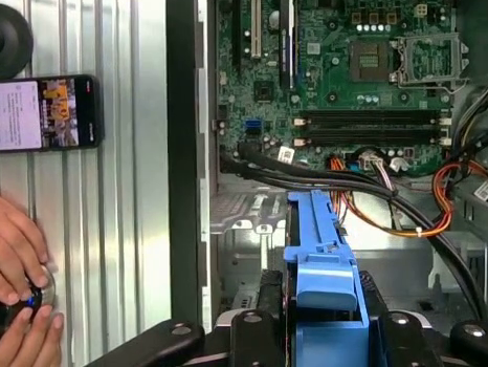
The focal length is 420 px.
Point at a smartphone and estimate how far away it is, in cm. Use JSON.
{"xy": [36, 113], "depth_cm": 44.2}
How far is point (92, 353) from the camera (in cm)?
46.0
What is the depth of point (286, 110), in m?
0.433
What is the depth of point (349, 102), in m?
0.434
